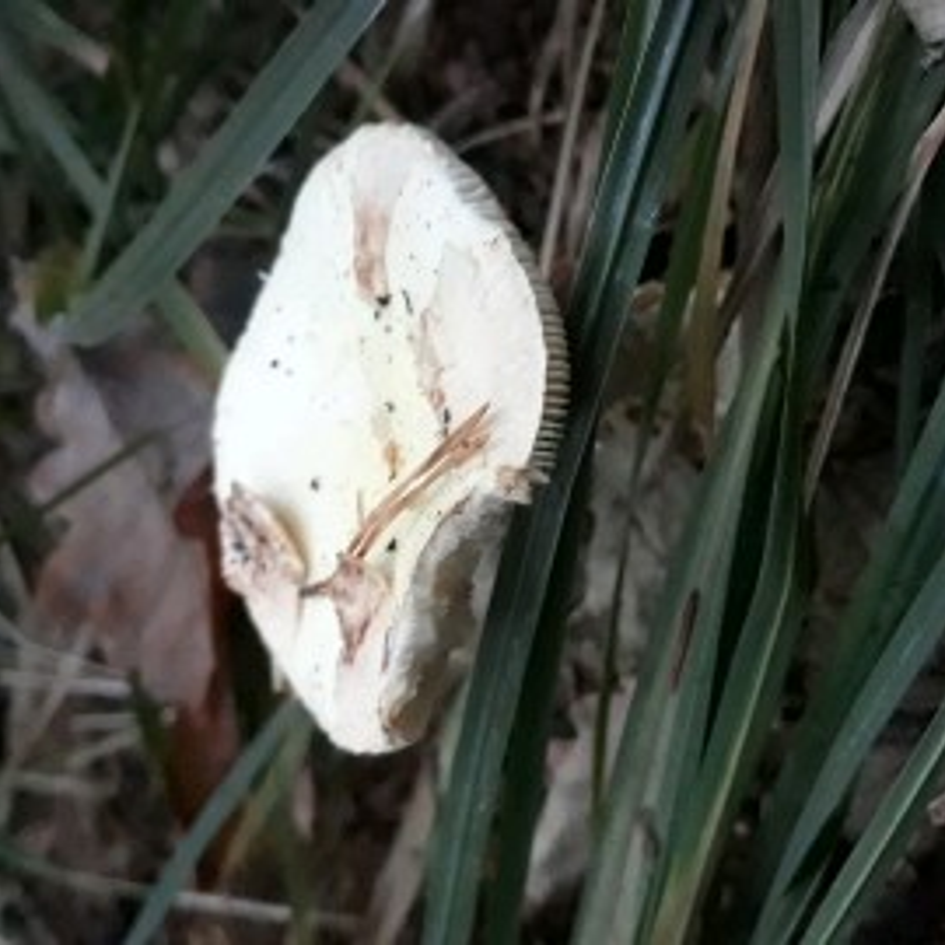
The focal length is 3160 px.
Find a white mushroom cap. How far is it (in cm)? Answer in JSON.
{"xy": [383, 428], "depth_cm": 36.2}
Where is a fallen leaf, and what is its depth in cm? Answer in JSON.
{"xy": [124, 509], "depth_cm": 45.5}
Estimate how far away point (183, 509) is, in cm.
44.0
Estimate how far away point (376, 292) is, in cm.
36.1
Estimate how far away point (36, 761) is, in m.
0.465
